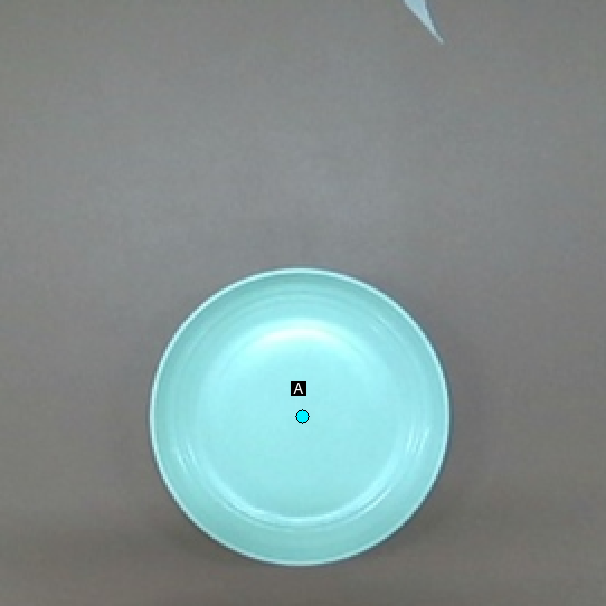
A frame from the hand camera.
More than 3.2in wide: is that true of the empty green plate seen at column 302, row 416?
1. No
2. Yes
2
